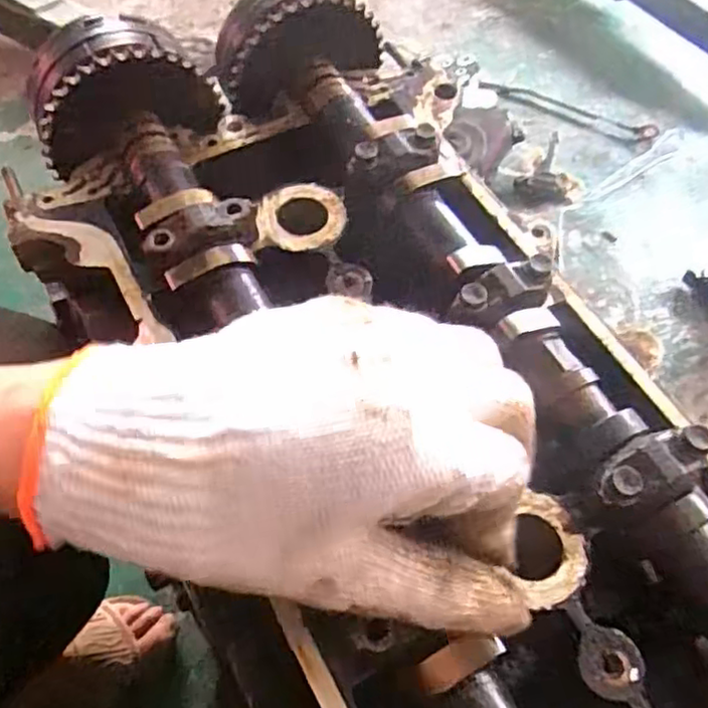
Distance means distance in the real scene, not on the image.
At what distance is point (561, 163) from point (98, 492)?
119.8 centimetres

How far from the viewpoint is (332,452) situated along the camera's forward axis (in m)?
0.156

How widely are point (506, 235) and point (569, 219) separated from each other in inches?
34.80

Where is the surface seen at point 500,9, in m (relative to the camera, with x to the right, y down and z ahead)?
(0.335, -0.788, 1.526)

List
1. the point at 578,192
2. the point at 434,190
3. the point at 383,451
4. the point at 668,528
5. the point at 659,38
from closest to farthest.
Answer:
1. the point at 383,451
2. the point at 668,528
3. the point at 434,190
4. the point at 578,192
5. the point at 659,38

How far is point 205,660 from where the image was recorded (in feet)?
2.312

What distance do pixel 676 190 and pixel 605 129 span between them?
19.2cm

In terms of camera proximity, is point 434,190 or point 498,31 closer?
point 434,190

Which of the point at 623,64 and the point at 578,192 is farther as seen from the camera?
the point at 623,64

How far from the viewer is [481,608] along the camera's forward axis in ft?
0.605

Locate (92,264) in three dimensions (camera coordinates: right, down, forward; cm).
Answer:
(-11.6, -4.0, 29.6)

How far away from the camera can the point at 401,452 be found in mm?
158

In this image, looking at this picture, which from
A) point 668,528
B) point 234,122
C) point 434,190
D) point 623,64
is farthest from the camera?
point 623,64

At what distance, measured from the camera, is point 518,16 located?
1.509m

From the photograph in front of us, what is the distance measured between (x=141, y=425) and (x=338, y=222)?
0.173 meters

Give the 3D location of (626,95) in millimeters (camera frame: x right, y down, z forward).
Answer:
(548, -521, 1342)

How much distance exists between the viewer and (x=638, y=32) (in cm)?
155.7

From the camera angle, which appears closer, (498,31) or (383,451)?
(383,451)

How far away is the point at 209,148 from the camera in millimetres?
333

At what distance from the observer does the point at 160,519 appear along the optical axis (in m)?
0.161

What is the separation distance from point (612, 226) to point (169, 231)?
1.012 metres

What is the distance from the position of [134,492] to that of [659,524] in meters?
0.176

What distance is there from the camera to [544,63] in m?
1.412
